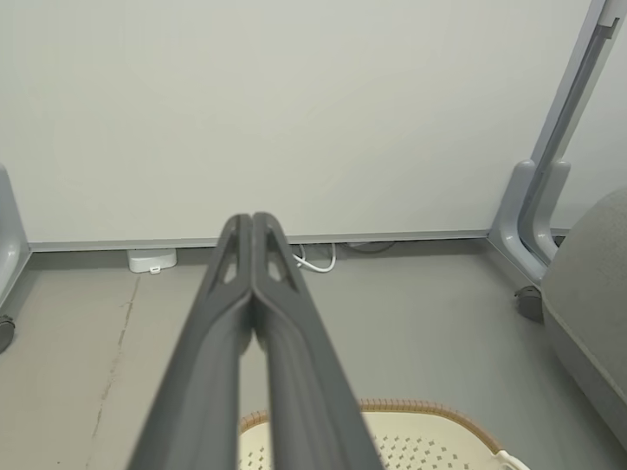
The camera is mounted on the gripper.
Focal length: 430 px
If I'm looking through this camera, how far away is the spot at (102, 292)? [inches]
approximately 30 in
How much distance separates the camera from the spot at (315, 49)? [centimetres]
approximately 63 cm
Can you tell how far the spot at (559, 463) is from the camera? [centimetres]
approximately 62 cm
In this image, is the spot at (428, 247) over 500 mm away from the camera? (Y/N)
Y
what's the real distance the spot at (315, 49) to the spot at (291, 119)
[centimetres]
approximately 12 cm
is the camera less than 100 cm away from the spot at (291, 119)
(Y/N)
Y
